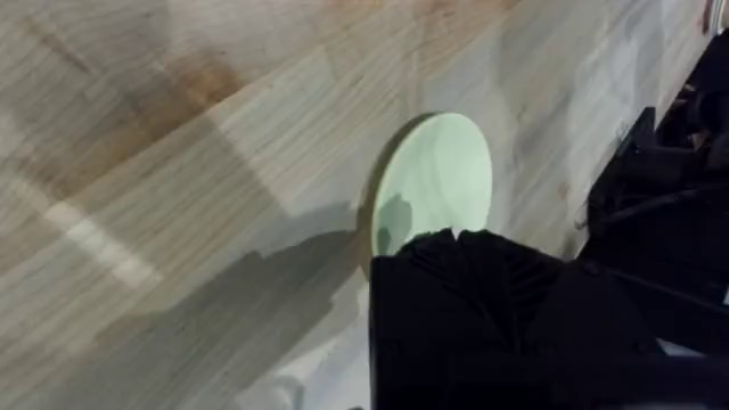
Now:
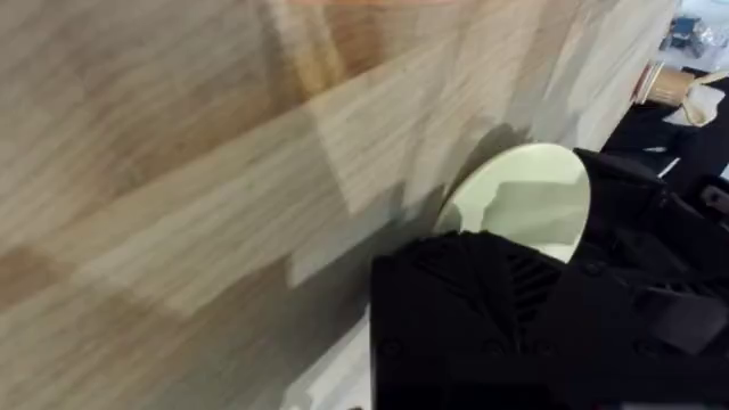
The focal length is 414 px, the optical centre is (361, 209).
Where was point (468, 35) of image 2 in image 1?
[338, 44]
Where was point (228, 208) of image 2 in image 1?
[139, 205]
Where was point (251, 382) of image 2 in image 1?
[218, 336]
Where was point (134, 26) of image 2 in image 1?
[31, 111]
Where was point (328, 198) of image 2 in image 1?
[235, 191]
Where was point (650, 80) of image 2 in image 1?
[720, 5]
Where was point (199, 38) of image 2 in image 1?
[75, 107]
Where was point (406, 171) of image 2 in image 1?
[319, 161]
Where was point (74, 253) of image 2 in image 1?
[35, 239]
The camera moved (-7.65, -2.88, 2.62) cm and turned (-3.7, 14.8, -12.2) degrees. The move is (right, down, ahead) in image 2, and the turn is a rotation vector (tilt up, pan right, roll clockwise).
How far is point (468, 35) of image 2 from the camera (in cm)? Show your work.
Match in image 1: (338, 44)
Lens distortion: small
With the camera's turn undone = (338, 44) rotated by (3.7, -14.8, 12.2) degrees = (267, -8)
Shift in x = 267 - 468 = -201 px
Pixels from centre = 267 - 361 = -94 px
Depth = (focal length * move right - pixels from centre * move ahead) / shift = (414 * (-7.65) - (-94) * 2.62) / (-201) = (-3167.1 - (-246.28)) / (-201) = -2920.82 / (-201) = 14.5 cm
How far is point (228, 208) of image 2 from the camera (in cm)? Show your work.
Match in image 1: (139, 205)
Lens distortion: small
With the camera's turn undone = (139, 205) rotated by (3.7, -14.8, 12.2) degrees = (-16, 105)
Shift in x = -16 - 228 = -244 px
Pixels from centre = -16 - 361 = -377 px
Depth = (focal length * move right - pixels from centre * move ahead) / shift = (414 * (-7.65) - (-377) * 2.62) / (-244) = (-3167.1 - (-987.74)) / (-244) = -2179.36 / (-244) = 8.9 cm
